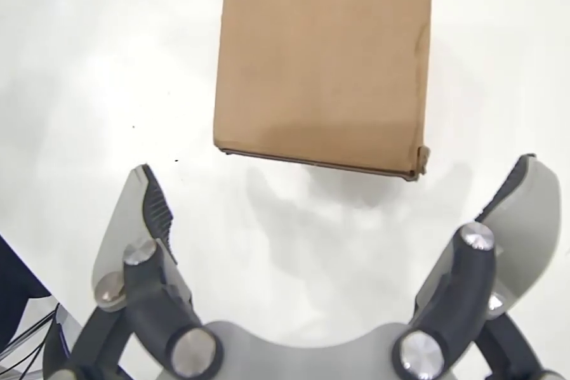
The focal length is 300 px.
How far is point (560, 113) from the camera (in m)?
0.164
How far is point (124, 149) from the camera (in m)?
0.228
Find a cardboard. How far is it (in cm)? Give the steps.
Location: (324, 49)
Edges: (219, 50), (428, 61)
Size in the image = sqrt((428 - 219)^2 + (61 - 50)^2) = 209 px
Actual size ≈ 7.4 cm
Depth = focal length * actual size / size in the image = 300 * 7.4 / 209 = 10.6 cm
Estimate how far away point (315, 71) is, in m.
0.101
